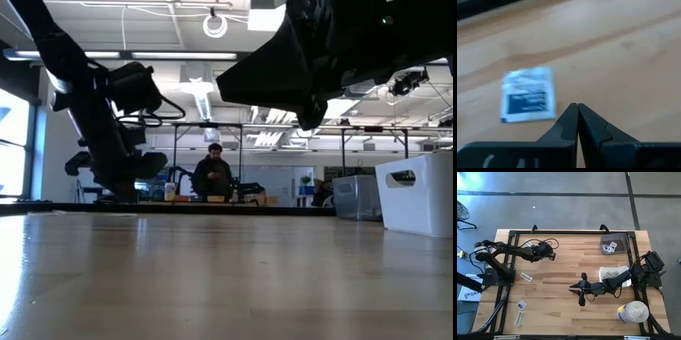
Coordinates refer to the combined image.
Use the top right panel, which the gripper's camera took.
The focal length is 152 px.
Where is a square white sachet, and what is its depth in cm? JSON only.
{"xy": [528, 95], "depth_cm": 14.3}
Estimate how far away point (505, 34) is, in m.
0.170
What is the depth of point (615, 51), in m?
0.155
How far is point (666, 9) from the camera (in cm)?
17.0
